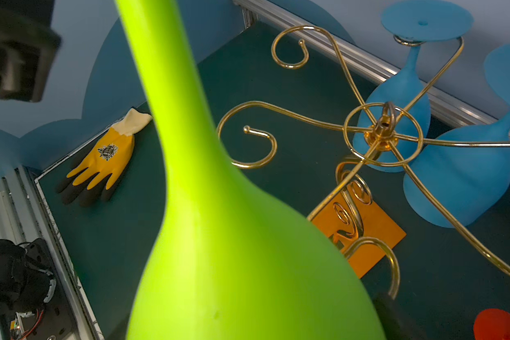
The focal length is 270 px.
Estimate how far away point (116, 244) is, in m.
0.544
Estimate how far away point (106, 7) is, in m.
0.628
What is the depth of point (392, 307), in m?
0.089
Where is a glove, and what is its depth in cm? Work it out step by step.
Position in the image: (106, 159)
Edge pixels: (79, 199), (133, 108)
Span in pixels = sqrt((133 - 79)**2 + (199 - 108)**2) = 106 px
Real span ~ 23.7 cm
Distance from the camera = focal length * real span / span in pixels = 270 * 23.7 / 106 = 60.4 cm
